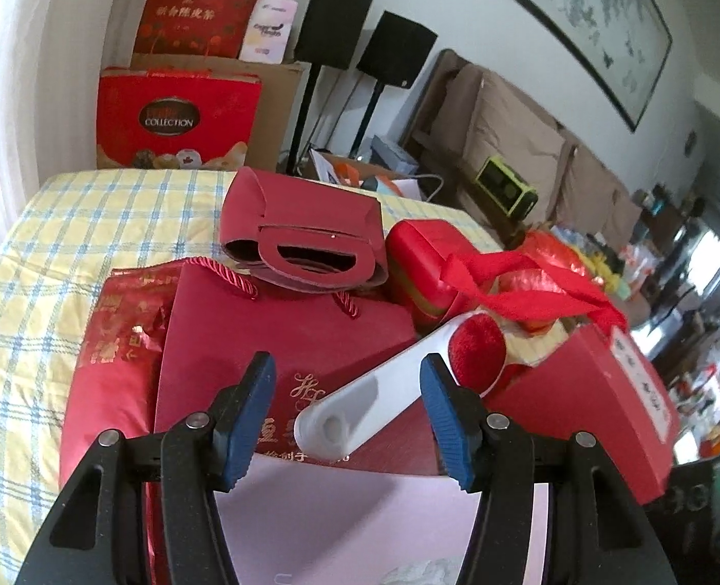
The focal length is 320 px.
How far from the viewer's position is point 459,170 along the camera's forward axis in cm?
76.0

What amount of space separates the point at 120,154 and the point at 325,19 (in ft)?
1.753

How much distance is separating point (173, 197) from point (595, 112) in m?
2.002

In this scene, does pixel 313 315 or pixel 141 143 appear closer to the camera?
pixel 313 315

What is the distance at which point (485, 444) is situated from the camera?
7.0 cm

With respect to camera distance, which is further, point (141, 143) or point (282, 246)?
point (141, 143)

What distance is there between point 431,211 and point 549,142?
987 mm

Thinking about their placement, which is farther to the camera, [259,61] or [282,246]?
[259,61]

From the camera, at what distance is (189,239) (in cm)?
22.2

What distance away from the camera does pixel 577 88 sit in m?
1.074

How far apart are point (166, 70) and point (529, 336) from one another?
67.4cm

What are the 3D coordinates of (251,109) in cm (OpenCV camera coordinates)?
(-19.2, -32.7, 47.6)

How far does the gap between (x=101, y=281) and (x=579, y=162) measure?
168.1 centimetres

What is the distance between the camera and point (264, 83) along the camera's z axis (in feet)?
1.679

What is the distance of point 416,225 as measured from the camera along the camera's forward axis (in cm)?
24.3

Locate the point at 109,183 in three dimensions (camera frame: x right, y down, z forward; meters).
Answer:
(-0.248, -0.106, 0.228)

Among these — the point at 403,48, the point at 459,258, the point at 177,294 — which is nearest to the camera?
the point at 177,294

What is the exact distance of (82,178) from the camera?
0.217 meters

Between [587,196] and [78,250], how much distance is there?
5.893 feet

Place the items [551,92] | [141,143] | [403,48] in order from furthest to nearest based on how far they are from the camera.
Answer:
[551,92] → [403,48] → [141,143]

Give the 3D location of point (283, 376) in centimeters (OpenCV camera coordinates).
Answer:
(-3.7, 4.1, 14.7)

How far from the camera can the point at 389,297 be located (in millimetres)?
242

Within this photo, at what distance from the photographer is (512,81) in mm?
1014
